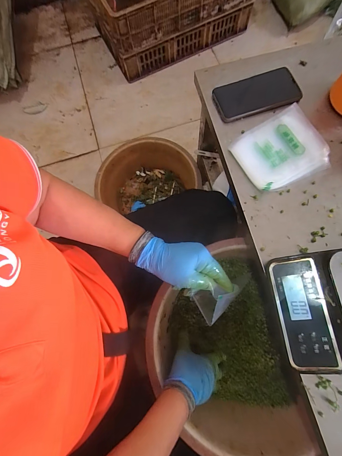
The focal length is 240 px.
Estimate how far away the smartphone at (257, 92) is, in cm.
43.9
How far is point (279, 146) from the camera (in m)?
0.401
